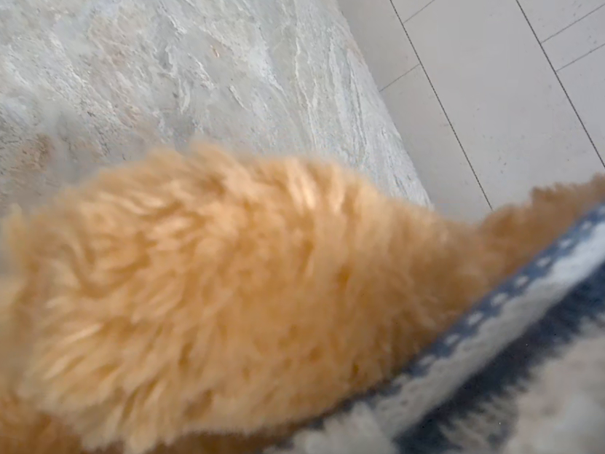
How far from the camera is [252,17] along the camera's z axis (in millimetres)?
522

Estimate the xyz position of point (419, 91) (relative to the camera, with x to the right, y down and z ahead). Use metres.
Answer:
(0.155, -0.179, 0.773)

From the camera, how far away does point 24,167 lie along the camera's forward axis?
0.797 ft

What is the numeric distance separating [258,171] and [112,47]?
0.305 metres

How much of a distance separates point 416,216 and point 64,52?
0.936 ft

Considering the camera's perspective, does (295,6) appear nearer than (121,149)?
No

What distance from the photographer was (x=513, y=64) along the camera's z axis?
2.349ft

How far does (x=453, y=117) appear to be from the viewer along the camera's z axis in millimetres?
756

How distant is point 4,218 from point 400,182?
512 millimetres

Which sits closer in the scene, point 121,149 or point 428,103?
point 121,149

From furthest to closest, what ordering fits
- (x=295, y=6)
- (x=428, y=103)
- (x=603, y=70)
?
(x=428, y=103), (x=603, y=70), (x=295, y=6)

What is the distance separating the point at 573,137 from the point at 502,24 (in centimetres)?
15.8

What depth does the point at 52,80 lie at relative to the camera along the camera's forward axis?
28.0 centimetres

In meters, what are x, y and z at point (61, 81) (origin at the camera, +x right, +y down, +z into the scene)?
(-0.153, -0.087, 0.286)

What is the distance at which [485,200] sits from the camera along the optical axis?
75.1 cm

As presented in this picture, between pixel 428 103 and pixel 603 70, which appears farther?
pixel 428 103

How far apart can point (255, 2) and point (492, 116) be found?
1.188 feet

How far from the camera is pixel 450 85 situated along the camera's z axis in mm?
753

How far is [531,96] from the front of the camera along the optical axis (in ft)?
2.338

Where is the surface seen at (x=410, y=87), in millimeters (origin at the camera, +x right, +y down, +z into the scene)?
(143, -186, 777)

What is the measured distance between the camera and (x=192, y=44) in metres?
0.417

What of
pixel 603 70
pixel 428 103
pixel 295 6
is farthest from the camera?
pixel 428 103

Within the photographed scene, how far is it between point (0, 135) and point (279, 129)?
0.277m
